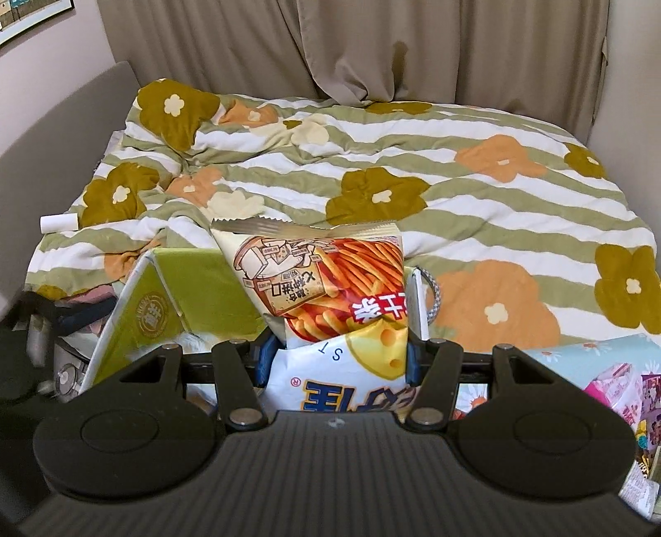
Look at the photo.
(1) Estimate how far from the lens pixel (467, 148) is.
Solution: 811 mm
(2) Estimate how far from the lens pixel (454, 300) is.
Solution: 538 mm
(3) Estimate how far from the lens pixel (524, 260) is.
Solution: 576 mm
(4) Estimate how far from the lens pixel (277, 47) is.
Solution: 1005 mm
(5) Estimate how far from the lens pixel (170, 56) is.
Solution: 1012 mm
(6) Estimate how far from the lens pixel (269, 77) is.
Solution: 1133 mm
